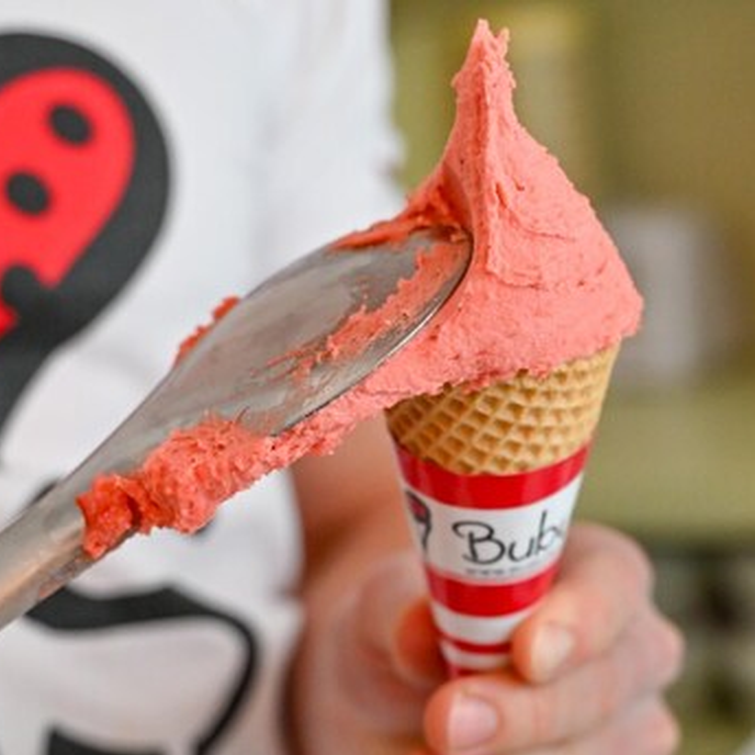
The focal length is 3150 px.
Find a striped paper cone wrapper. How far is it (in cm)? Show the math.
Position in the image: (494, 497)
Opposite edges: (451, 670), (527, 374)
Apparent size = sqrt((527 - 451)^2 + (670 - 374)^2) = 306 px
True size: about 7.5 cm
Depth = focal length * true size / apparent size = 3150 * 7.5 / 306 = 77.2 cm
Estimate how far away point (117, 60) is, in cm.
99.6
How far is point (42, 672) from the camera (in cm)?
97.7
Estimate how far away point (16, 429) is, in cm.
97.5
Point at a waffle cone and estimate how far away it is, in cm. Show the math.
Position in the image: (508, 420)
Opposite edges: (400, 444), (606, 393)
Apparent size = sqrt((606 - 400)^2 + (444 - 393)^2) = 212 px
True size: about 5.2 cm
Depth = focal length * true size / apparent size = 3150 * 5.2 / 212 = 77.3 cm
